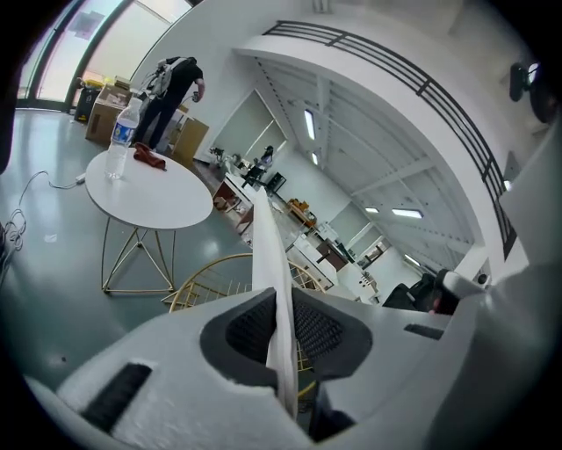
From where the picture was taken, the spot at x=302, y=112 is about 308 cm away.
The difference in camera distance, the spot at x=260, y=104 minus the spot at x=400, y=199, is 51 cm.
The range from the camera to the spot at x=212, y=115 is 242 cm.
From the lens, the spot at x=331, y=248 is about 319 cm away.
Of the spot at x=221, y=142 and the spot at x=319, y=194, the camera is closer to the spot at x=221, y=142.
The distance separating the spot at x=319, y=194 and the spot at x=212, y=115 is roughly 442 cm.
